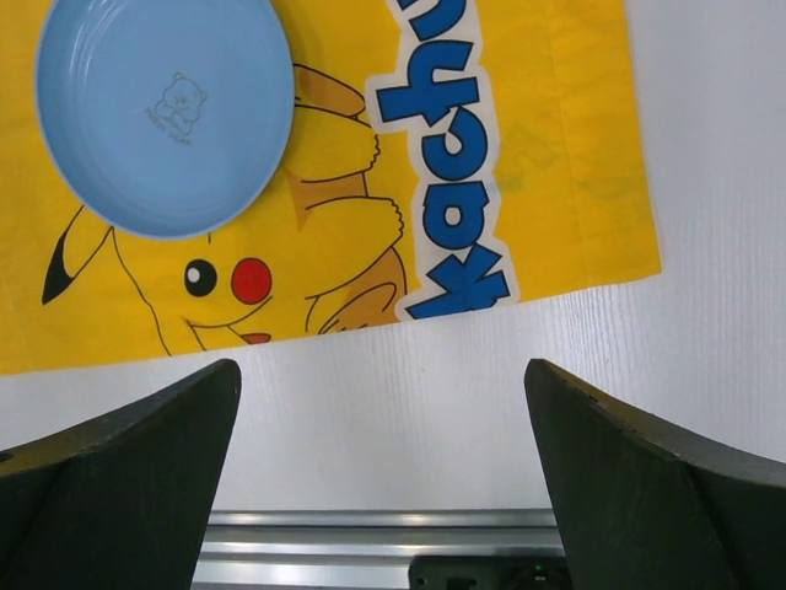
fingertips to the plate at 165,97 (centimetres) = 31.1
